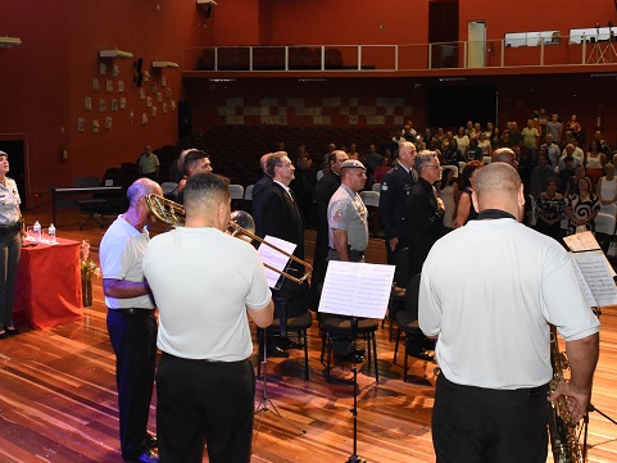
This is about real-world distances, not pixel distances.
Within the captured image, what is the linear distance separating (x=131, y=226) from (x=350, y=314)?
46.9 inches

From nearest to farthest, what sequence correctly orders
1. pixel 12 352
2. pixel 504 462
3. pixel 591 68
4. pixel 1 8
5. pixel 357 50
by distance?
pixel 504 462 → pixel 12 352 → pixel 1 8 → pixel 591 68 → pixel 357 50

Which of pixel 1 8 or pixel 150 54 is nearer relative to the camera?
pixel 1 8

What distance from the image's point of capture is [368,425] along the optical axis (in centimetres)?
471

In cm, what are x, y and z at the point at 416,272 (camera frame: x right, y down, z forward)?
(80, 30, 580)

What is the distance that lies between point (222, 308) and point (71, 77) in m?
14.6

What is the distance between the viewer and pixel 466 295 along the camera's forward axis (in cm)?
248

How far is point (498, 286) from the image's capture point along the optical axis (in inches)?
95.5

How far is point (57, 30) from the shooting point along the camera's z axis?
15620mm

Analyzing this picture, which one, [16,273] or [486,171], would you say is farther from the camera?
[16,273]

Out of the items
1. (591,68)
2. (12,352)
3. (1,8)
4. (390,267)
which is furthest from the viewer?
(591,68)

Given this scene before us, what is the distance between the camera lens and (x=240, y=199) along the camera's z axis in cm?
1351

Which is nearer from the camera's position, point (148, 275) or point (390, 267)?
point (148, 275)

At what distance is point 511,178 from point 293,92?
2032cm

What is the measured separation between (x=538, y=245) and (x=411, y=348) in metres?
3.60

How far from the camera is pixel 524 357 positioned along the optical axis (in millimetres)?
2453

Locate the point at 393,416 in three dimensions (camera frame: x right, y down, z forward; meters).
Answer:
(0.52, 1.14, 4.86)

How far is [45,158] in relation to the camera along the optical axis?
51.2ft

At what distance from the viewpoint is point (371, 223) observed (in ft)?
41.2

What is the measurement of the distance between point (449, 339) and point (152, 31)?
17.9m

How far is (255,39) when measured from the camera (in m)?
24.0

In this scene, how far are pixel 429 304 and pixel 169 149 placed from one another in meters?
15.4

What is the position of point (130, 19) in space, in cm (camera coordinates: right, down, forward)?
(-424, -503, 1810)
